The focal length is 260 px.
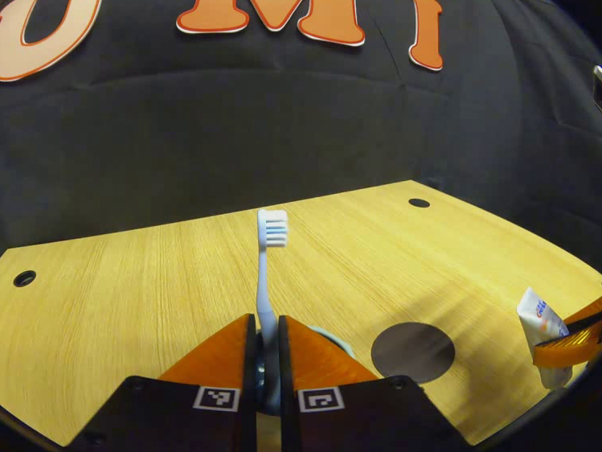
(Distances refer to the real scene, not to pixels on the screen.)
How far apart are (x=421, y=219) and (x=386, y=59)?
17.53 inches

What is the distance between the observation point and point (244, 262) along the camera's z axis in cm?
39.4

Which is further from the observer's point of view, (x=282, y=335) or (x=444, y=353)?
(x=444, y=353)

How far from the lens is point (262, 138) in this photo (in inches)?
18.64

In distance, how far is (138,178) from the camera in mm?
398

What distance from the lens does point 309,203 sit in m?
0.60

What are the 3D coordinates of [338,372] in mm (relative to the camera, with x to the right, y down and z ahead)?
(17, 67, 87)

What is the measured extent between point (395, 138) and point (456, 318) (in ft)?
1.81

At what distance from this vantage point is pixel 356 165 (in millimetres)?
629

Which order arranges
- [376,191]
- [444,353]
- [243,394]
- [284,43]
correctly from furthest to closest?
[376,191]
[284,43]
[444,353]
[243,394]

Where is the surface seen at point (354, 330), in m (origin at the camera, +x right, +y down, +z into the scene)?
(0.065, 0.138, 0.273)

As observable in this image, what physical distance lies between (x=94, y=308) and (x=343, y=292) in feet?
1.14

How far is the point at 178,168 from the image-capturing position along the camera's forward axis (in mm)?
428

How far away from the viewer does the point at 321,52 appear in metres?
0.41

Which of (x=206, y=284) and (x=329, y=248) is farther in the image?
(x=329, y=248)

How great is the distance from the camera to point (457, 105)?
0.60 meters

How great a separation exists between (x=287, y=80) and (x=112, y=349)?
1.851 feet

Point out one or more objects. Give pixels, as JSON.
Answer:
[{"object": "toothbrush", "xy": [263, 289]}]
